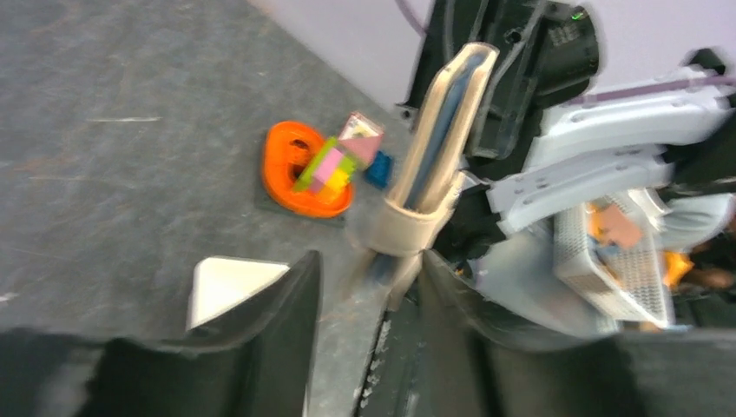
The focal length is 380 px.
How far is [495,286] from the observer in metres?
0.673

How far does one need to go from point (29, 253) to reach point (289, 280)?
0.348 meters

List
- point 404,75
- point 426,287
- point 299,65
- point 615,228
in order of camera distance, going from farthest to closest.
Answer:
1. point 615,228
2. point 404,75
3. point 299,65
4. point 426,287

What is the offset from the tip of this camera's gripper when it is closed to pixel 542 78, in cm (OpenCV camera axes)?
(13.1, -11.9, 13.6)

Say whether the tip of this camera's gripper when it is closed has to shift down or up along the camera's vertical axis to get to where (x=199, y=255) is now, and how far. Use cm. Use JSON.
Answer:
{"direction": "down", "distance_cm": 3.1}

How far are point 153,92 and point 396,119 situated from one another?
439mm

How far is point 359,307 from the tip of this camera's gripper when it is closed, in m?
0.356

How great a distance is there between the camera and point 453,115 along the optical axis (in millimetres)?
110

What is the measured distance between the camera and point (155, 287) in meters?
0.363

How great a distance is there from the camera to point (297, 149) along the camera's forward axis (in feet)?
1.708

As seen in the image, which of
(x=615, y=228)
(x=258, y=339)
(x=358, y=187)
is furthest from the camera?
(x=615, y=228)

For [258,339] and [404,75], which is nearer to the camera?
[258,339]

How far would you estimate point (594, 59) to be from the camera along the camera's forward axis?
27.5cm

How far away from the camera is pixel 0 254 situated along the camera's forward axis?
0.310 meters

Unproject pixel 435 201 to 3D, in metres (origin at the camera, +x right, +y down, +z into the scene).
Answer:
(0.020, -0.003, 0.123)

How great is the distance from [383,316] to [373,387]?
90 mm

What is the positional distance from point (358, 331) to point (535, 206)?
0.273 m

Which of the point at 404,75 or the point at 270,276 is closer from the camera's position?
the point at 270,276

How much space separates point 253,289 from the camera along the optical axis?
1.183 ft

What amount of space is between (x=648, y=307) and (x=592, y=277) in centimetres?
19.0

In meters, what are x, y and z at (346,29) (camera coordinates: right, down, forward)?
(-0.052, -0.338, 0.704)

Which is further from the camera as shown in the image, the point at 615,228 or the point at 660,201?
the point at 660,201

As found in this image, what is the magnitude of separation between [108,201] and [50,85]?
0.498 ft

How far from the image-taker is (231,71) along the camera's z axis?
0.565 meters

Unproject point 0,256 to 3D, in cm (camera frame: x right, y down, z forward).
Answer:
(-31.0, 3.9, 30.9)

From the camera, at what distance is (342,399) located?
0.414 m

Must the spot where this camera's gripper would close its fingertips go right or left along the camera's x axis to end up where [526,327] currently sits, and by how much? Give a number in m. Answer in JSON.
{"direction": "right", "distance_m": 0.033}
